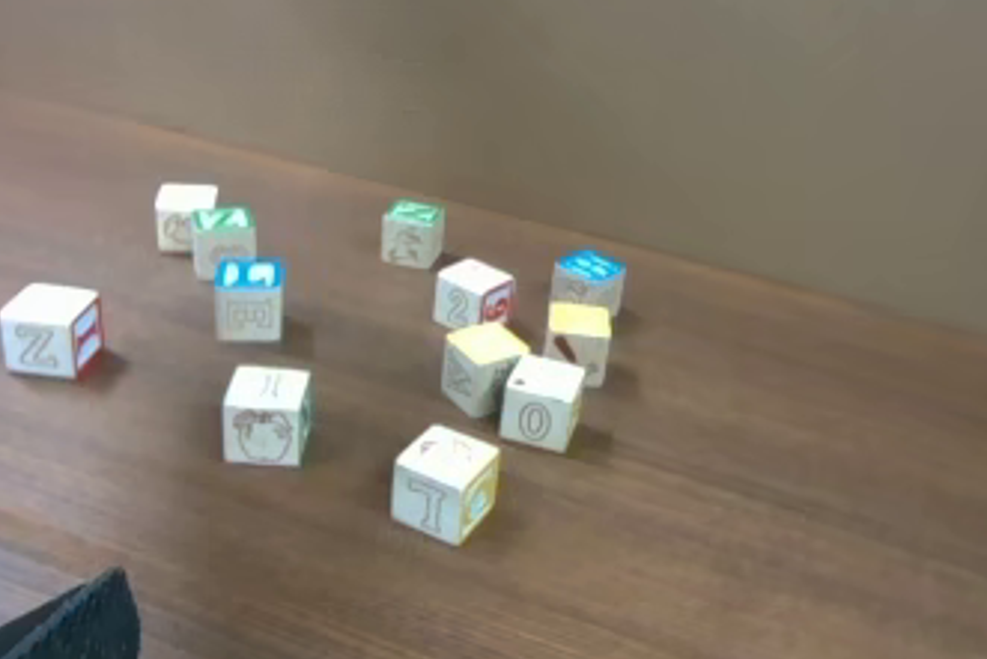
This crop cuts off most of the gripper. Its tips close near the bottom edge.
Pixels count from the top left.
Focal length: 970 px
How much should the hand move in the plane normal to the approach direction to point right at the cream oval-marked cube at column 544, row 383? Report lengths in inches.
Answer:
left by 1.1 in and down by 5.8 in
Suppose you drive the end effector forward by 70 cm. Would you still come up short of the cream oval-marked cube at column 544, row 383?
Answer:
no
